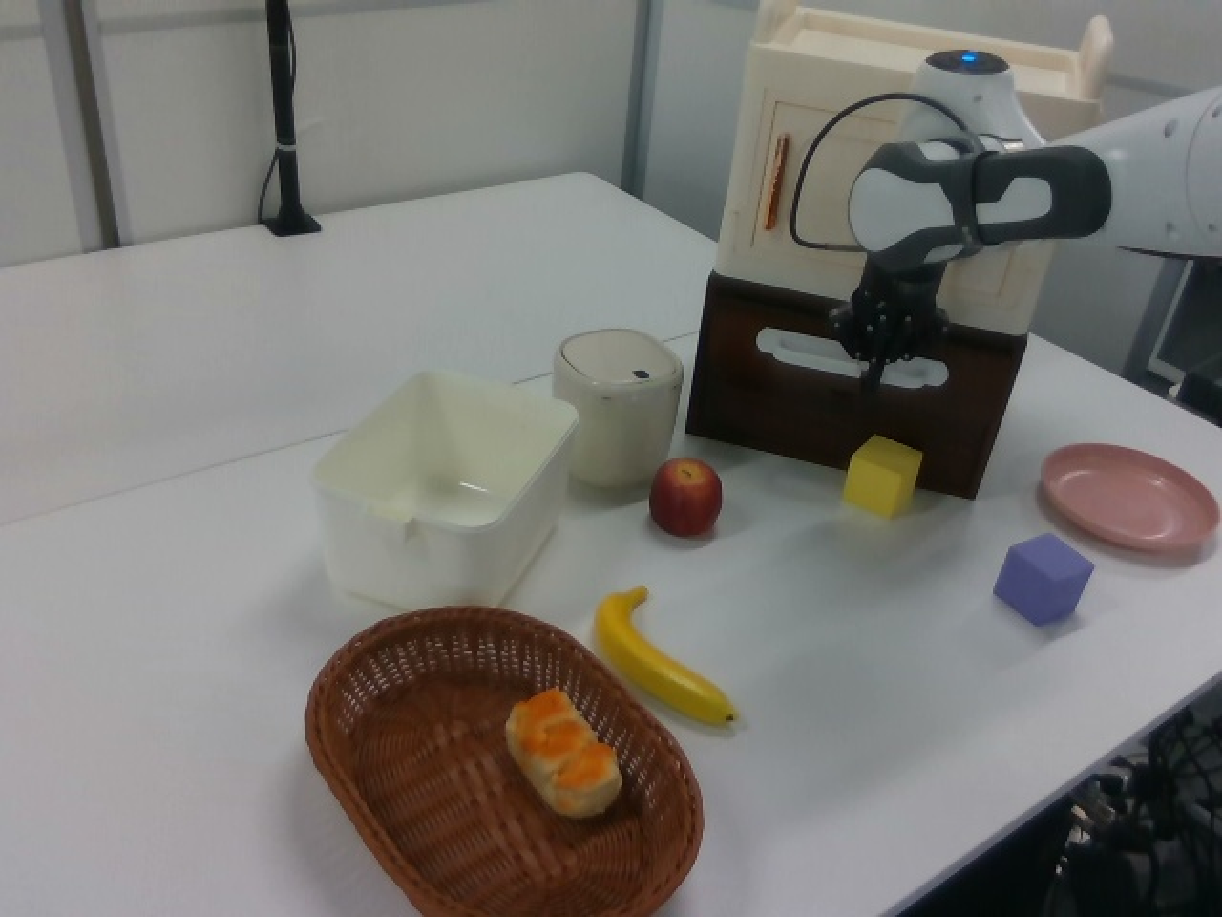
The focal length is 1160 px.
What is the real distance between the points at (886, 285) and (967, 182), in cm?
26.3
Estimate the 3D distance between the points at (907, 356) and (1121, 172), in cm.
44.4
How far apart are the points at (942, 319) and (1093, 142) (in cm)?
40.5
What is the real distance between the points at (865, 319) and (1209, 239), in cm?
44.3
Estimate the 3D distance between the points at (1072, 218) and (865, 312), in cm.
37.7
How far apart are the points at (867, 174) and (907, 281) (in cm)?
19.0
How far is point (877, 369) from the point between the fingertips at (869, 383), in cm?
2.8
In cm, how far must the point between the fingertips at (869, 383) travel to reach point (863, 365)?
3.3
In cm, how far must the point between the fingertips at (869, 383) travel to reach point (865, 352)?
4.9
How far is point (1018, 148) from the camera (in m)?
0.935
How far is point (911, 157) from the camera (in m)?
0.906
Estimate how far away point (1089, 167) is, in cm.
75.9
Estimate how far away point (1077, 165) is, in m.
0.765
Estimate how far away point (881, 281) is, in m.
1.107
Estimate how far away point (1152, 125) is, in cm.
74.5
